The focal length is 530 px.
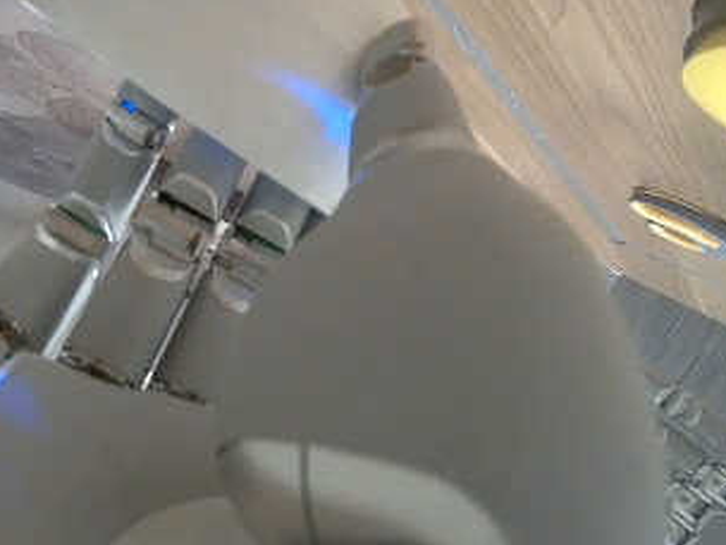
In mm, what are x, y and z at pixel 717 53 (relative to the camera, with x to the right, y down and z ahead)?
(115, -68, 206)

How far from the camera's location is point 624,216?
588mm

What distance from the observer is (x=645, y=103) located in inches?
13.66

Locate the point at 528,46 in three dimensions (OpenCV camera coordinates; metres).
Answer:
(0.098, -0.129, 0.354)

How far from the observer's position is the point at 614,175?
1.611ft

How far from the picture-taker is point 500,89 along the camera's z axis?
1.450 ft

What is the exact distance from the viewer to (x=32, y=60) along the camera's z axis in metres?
0.415

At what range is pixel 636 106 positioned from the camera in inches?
14.00

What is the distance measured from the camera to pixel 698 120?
0.334 metres

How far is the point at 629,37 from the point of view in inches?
11.45

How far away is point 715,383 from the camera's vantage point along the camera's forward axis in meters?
1.793

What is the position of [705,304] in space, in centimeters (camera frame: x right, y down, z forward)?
(40.8, 3.6, 75.7)
